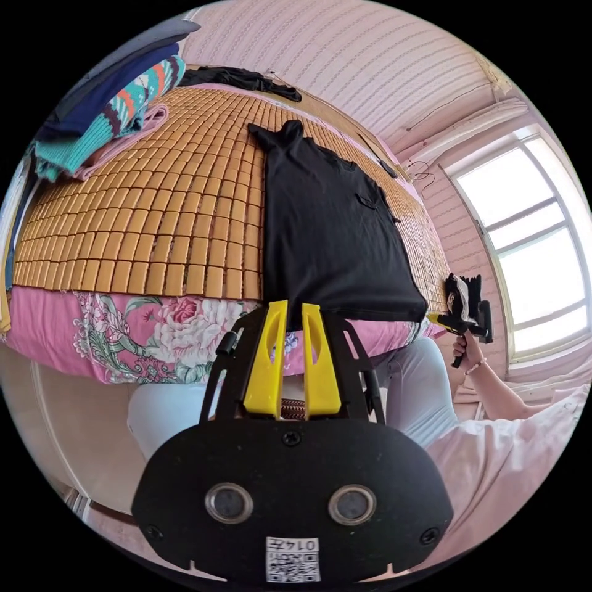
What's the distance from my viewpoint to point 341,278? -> ~31.6cm.
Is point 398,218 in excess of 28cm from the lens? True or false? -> True.
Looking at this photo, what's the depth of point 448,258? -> ~137.4cm.
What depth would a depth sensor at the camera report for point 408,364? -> ~44.2cm.
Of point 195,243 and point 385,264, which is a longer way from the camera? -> Point 385,264.
